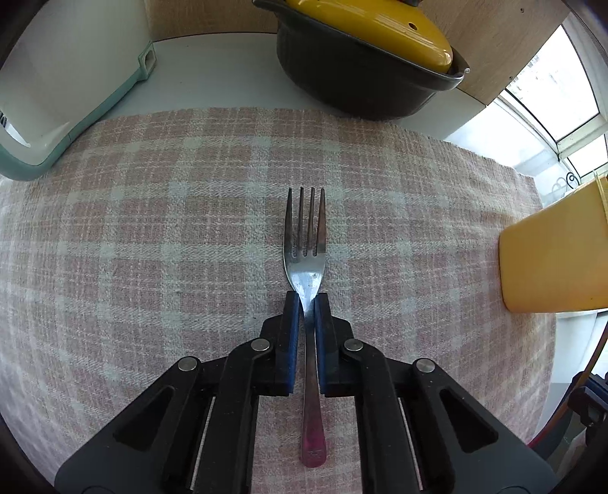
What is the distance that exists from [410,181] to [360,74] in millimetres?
90

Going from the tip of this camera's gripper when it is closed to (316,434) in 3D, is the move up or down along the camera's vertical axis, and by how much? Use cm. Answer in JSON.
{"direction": "down", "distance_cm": 8.2}

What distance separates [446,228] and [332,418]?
0.163 meters

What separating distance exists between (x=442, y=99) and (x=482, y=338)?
28.6 centimetres

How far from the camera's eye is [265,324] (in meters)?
0.098

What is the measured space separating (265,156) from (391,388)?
0.467 ft

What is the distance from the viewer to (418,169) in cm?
17.3

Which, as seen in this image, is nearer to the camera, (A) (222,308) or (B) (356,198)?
(A) (222,308)

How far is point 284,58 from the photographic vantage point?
150 millimetres

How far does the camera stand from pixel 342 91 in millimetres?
144

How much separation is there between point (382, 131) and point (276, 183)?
0.104 m

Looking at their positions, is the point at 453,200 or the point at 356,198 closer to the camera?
the point at 356,198

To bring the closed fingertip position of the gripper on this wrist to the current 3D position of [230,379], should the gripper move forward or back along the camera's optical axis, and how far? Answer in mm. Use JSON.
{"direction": "back", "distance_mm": 70}

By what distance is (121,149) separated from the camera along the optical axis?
12.4cm

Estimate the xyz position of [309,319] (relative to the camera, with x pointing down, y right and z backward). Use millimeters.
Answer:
(43, 2, -122)

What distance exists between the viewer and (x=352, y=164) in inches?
6.23

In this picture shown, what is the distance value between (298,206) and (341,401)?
0.124 metres

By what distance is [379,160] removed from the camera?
16.5cm

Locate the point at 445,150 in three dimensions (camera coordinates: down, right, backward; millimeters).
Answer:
(-90, 140, -191)

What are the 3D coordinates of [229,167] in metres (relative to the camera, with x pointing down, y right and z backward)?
(-0.046, -0.047, -0.138)

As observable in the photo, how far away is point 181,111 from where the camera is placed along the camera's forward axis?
14.1 cm

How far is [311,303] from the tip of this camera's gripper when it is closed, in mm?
7

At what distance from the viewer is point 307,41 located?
11.2 cm

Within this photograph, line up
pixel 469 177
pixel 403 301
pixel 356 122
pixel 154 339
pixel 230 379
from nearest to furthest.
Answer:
1. pixel 230 379
2. pixel 154 339
3. pixel 403 301
4. pixel 356 122
5. pixel 469 177

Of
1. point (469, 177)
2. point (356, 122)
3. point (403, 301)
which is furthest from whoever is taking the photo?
point (469, 177)

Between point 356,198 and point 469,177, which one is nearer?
point 356,198

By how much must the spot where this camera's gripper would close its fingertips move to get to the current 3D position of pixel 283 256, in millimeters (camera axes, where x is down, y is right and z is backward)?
(-26, -12, -1)
